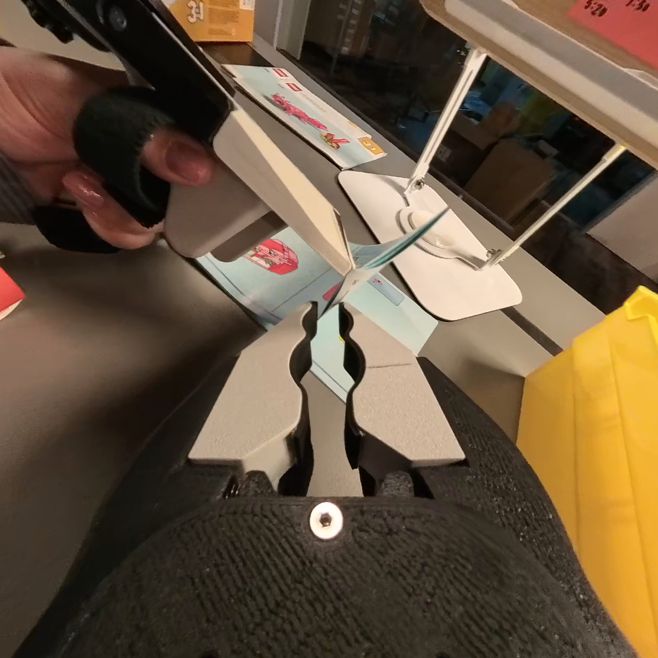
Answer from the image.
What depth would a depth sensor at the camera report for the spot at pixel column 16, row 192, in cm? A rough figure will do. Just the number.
12
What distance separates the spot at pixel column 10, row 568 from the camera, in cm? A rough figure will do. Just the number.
10
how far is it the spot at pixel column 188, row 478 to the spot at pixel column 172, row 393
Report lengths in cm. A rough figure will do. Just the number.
10
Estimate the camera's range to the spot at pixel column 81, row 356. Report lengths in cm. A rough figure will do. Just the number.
14
